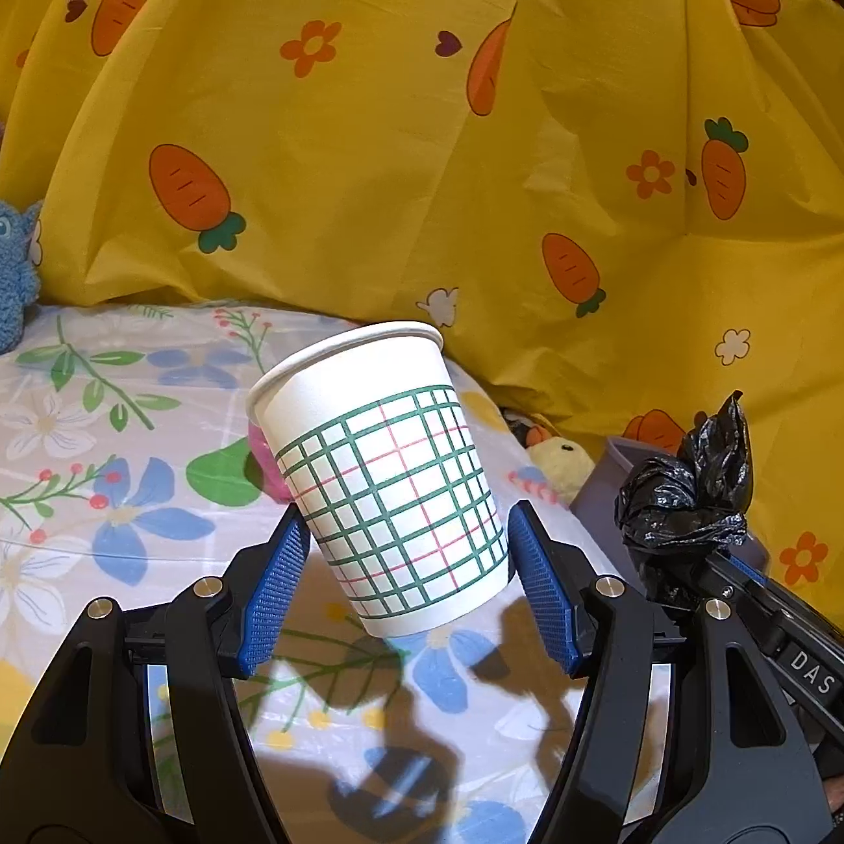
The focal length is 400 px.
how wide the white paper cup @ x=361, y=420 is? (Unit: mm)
It's about 50 mm across.
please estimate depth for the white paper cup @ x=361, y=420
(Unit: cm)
Approximately 9.3 cm.
